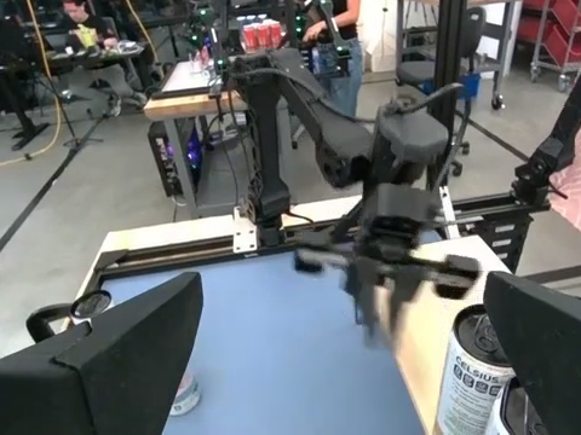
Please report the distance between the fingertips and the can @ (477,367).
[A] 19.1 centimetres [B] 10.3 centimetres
[A]
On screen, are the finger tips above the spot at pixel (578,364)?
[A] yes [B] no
[A]
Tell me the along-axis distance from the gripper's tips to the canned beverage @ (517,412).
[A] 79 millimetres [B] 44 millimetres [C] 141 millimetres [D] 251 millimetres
[A]
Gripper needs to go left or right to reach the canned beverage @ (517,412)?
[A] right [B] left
[A]
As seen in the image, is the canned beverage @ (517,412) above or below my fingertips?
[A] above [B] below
[B]
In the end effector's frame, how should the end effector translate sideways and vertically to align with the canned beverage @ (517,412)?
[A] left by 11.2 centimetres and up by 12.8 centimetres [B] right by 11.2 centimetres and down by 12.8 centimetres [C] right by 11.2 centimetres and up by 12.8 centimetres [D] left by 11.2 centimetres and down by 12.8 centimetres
[B]
